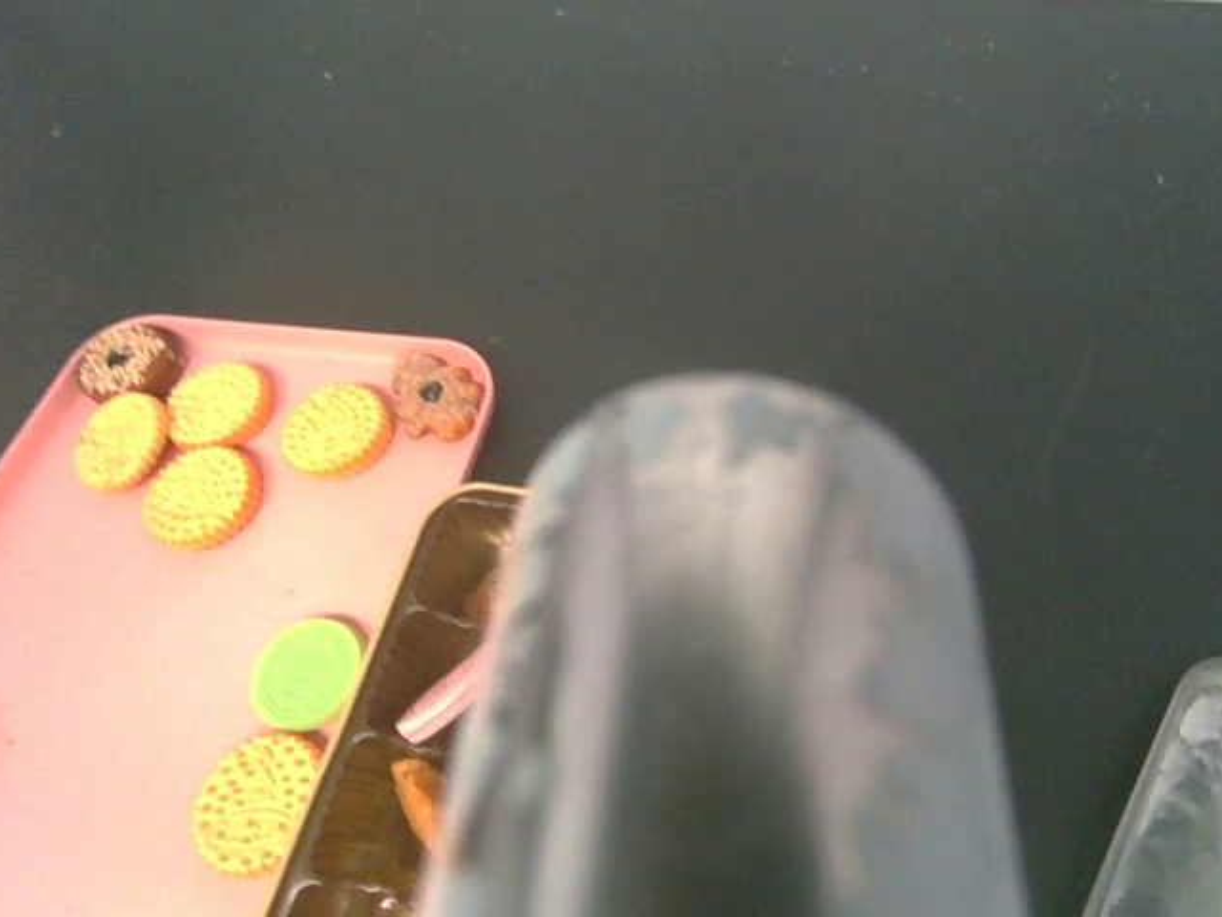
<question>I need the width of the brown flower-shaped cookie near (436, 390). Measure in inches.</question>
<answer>1.6 in.</answer>
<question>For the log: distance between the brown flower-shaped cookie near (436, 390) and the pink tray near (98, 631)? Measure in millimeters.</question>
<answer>168 mm.</answer>
